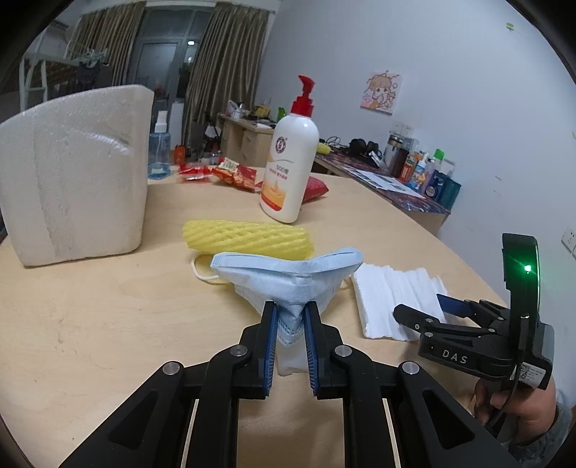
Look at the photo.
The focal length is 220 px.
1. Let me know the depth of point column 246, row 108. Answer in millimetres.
2907 mm.
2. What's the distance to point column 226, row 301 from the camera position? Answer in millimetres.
174 mm.
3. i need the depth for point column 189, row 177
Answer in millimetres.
346 mm.
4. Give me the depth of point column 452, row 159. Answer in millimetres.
817 mm.
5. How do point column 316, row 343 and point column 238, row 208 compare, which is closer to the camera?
Point column 316, row 343.
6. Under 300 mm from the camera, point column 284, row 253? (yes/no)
Yes.
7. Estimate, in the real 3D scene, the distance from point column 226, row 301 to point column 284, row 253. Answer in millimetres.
62 mm.
